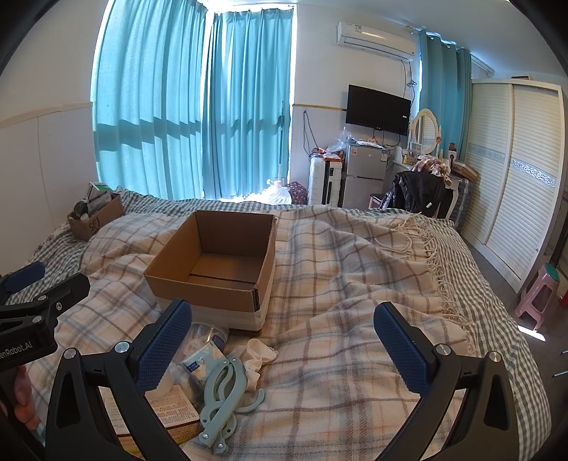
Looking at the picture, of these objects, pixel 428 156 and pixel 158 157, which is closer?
pixel 428 156

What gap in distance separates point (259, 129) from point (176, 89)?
3.470 feet

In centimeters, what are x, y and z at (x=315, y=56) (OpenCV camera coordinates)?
(33.1, -187.9, 167.0)

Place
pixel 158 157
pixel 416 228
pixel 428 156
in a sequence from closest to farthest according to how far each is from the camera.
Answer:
pixel 416 228 < pixel 428 156 < pixel 158 157

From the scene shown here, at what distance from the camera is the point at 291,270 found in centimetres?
46.5

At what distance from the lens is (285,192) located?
1875 mm

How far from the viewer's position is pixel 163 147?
1385 millimetres

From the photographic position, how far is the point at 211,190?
2430 mm

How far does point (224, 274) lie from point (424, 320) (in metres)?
0.39

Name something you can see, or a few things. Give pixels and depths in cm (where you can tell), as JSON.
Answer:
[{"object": "white cloth", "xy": [256, 351], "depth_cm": 26.4}, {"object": "pale green folding hanger", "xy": [224, 401]}, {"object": "clear plastic cup", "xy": [205, 333]}, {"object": "printed booklet", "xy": [174, 411], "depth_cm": 15.5}, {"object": "empty cardboard box", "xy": [216, 261], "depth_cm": 49.3}, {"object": "tissue pack", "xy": [202, 358], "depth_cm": 22.5}]

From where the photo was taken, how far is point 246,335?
330 millimetres

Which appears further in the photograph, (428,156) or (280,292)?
(428,156)

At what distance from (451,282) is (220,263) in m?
0.56

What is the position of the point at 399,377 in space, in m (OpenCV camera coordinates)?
(0.118, 0.142, 0.167)

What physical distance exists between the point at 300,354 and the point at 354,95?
7.636 ft

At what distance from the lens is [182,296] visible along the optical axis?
0.30 m

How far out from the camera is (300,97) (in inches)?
75.62

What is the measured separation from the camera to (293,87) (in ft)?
6.16
